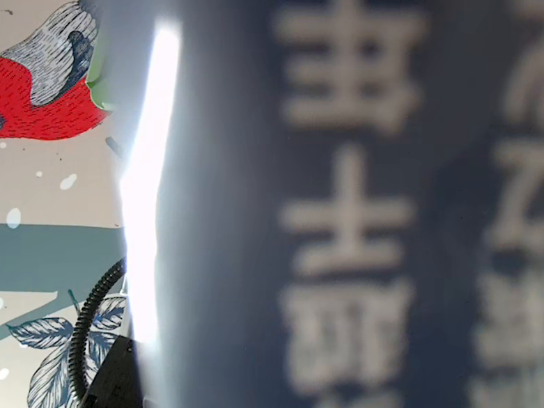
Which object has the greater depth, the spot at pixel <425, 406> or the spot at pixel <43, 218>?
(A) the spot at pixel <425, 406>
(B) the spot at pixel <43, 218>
B
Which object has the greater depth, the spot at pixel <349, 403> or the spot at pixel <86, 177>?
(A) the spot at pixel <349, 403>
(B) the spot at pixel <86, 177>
B
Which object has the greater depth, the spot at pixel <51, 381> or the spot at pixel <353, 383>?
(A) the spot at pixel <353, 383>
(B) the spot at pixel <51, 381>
B
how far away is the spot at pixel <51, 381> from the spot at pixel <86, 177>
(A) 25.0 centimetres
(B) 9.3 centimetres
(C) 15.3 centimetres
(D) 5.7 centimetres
A
